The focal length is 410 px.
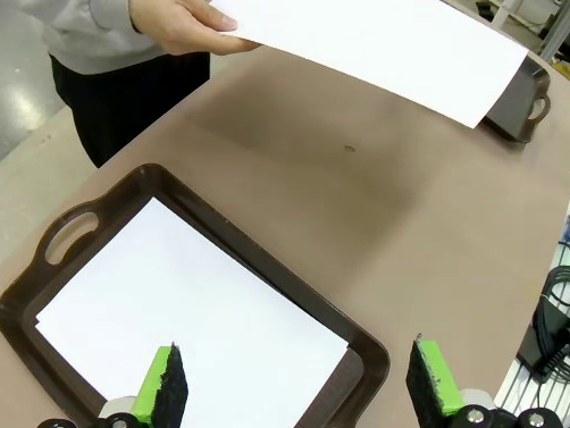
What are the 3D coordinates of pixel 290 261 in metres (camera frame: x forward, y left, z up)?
(0.491, -0.006, -0.057)

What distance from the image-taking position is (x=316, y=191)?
1.779ft

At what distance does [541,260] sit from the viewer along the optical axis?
1.773ft

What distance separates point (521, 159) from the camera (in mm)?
631

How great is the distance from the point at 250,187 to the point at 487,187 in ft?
1.20

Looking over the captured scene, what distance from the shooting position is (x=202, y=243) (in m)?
0.48

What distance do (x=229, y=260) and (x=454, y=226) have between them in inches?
12.41

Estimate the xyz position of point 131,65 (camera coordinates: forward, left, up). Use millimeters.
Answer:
(604, 248, 243)

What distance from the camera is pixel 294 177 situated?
0.55 m

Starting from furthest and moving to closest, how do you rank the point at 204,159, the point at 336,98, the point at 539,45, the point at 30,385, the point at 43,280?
the point at 539,45 → the point at 336,98 → the point at 204,159 → the point at 43,280 → the point at 30,385

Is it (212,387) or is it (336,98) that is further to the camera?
(336,98)

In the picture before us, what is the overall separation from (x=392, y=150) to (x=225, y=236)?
283 mm

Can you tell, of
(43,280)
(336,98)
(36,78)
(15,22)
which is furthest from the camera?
(15,22)

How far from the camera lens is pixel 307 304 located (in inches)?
18.14

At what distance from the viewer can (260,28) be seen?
0.36 metres

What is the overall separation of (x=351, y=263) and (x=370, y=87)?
31.8 centimetres

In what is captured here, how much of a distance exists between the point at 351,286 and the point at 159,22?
0.36m

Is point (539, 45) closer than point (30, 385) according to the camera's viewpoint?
No

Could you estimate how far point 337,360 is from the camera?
43.8cm

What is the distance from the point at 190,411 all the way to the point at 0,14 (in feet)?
8.80

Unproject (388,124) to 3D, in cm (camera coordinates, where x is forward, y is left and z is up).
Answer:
(61.7, -16.1, 14.2)

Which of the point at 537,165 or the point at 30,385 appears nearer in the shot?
the point at 30,385

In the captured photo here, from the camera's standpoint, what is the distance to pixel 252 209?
0.52m
